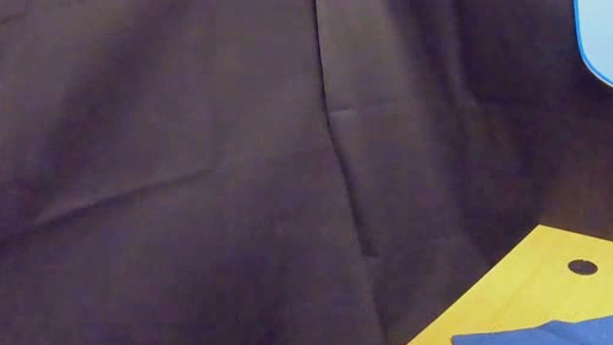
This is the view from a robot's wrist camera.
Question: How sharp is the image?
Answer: Somewhat soft and grainy

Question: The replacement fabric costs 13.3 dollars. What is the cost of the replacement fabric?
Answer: 13.3 dollars

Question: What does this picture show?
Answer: A creased dark fabric fills most of the view, with part of a yellow surface with a dark round spot and some blue material at the lower right, and a light blue object with a blue edge at the upper right.

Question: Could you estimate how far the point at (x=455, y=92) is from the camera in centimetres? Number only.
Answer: 71.6

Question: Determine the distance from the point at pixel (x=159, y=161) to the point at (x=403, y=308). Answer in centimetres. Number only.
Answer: 65.3

